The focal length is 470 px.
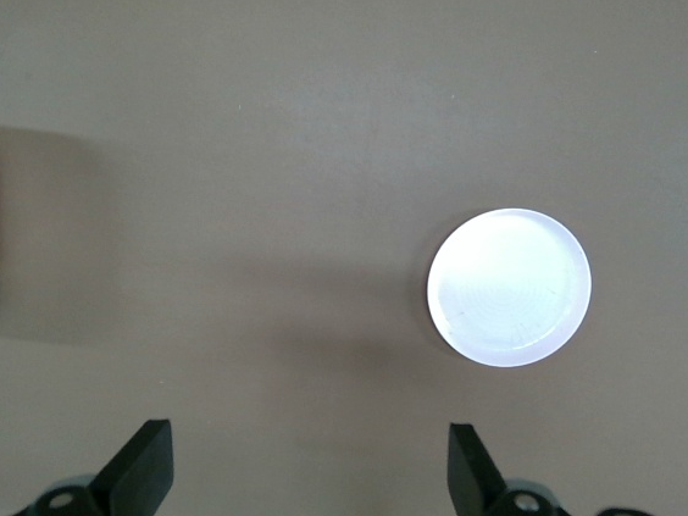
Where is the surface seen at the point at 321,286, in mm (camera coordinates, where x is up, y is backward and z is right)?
(-34, -564, -27)

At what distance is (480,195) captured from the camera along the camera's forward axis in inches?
21.26

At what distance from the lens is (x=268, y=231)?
557 mm

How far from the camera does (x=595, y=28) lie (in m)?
0.51

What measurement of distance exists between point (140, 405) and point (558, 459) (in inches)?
20.89

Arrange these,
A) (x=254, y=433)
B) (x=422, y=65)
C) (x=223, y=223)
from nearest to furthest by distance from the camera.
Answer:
(x=422, y=65), (x=223, y=223), (x=254, y=433)

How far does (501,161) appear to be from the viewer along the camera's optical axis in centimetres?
53.3

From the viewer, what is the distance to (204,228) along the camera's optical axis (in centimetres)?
56.0

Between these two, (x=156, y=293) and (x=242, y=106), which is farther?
(x=156, y=293)

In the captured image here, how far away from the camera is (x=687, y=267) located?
0.54 m

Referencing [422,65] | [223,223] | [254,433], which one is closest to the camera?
[422,65]

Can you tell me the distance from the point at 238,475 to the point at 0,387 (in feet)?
1.07

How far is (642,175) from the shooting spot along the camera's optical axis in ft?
1.73

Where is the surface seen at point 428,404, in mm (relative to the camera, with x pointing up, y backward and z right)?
(-181, -580, 105)

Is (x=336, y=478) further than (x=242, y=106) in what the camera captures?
Yes

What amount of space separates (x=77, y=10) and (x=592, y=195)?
61.8 cm

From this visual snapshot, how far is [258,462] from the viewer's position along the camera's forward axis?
60.1 centimetres

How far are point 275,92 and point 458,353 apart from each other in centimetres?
37.3

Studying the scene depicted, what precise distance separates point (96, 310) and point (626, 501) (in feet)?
2.32

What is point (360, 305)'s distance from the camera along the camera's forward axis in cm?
56.5

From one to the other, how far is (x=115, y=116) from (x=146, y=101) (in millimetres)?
42

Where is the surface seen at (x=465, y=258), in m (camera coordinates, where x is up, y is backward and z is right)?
(0.000, -0.545, 0.140)
